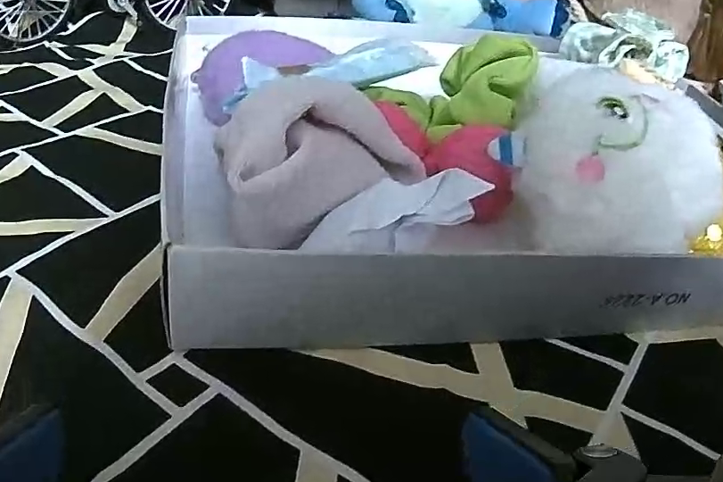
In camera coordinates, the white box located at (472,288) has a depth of 7.2 inches.
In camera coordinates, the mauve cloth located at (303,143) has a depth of 7.4 inches.
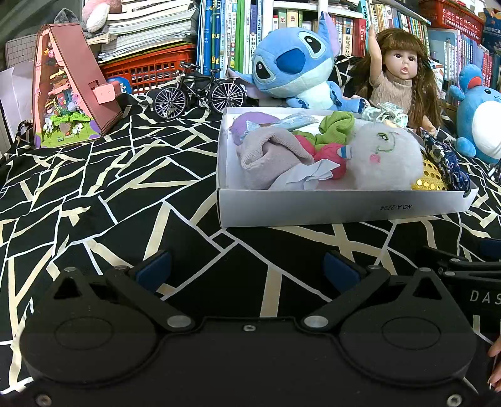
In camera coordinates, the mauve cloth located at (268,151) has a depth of 6.9 inches.
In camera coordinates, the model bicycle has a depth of 16.6 inches.
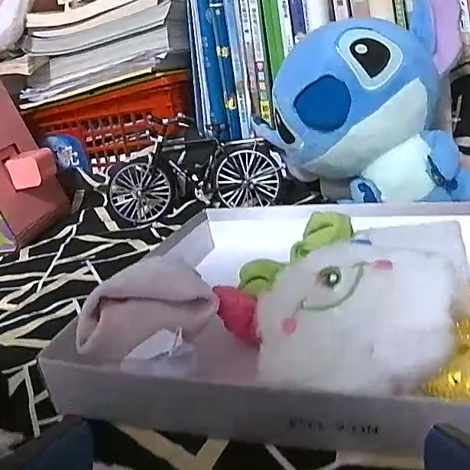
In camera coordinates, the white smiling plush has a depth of 9.1 inches.
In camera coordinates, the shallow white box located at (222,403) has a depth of 9.6 inches.
